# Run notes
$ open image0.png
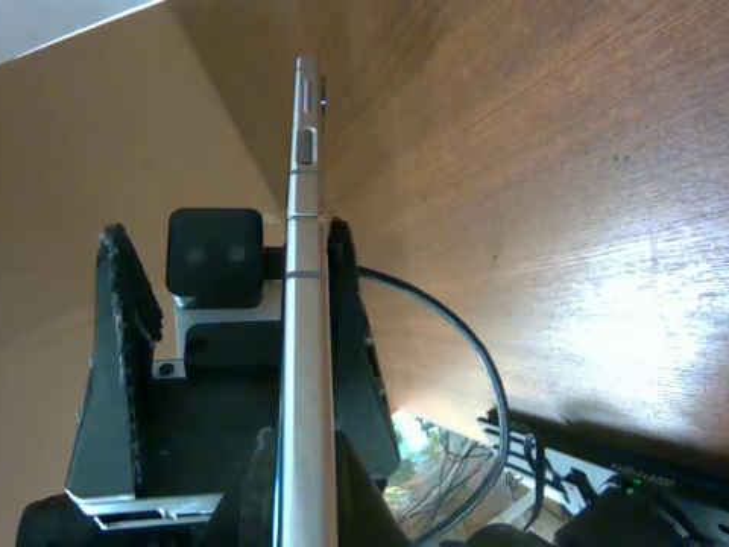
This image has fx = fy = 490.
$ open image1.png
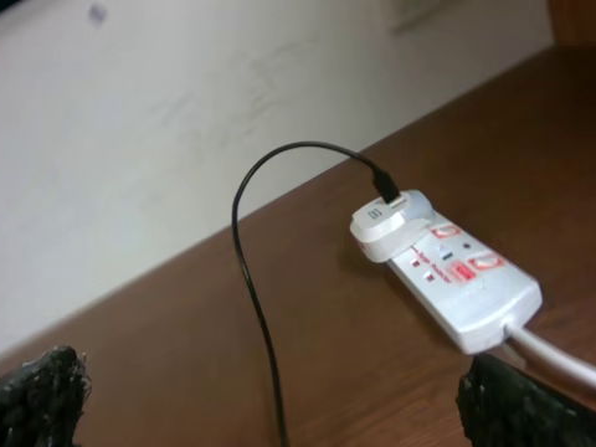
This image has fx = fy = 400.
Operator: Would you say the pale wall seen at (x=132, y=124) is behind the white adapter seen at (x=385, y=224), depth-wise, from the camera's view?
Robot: yes
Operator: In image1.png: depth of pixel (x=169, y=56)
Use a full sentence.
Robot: Pixel (x=169, y=56) lies at roughly 52.7 cm from the camera.
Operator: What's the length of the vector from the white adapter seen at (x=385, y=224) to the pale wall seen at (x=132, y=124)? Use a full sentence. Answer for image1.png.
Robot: Taking depth into account, the white adapter seen at (x=385, y=224) and the pale wall seen at (x=132, y=124) are 38.8 cm apart.
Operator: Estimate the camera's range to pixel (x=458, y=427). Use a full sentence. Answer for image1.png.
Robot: Along the camera's viewing axis, pixel (x=458, y=427) is 24.2 cm out.
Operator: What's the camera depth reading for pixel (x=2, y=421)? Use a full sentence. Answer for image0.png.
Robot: Pixel (x=2, y=421) is at a depth of 70.5 cm.
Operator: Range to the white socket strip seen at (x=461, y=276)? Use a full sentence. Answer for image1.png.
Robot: In camera coordinates, the white socket strip seen at (x=461, y=276) has a depth of 30.1 cm.
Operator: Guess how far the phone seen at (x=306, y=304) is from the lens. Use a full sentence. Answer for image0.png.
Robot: Measured from the camera, the phone seen at (x=306, y=304) is 8.2 cm away.
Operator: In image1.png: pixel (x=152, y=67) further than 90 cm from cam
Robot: no
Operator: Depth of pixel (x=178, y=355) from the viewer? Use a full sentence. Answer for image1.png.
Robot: Along the camera's viewing axis, pixel (x=178, y=355) is 41.9 cm out.
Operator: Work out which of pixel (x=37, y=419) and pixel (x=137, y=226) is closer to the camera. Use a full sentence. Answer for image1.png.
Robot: Weighing pixel (x=37, y=419) against pixel (x=137, y=226) for camera distance, the nearer is pixel (x=37, y=419).
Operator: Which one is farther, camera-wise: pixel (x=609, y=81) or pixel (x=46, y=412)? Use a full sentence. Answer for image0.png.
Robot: Seen from the camera, of pixel (x=609, y=81) and pixel (x=46, y=412) the further one is pixel (x=46, y=412).
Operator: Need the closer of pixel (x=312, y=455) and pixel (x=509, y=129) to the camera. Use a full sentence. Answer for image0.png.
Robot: Comparing how far pixel (x=312, y=455) and pixel (x=509, y=129) are from the camera, the nearer is pixel (x=312, y=455).
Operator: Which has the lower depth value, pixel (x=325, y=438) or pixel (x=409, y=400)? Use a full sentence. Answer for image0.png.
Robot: Of pixel (x=409, y=400) and pixel (x=325, y=438), the one nearer the lens is pixel (x=325, y=438).
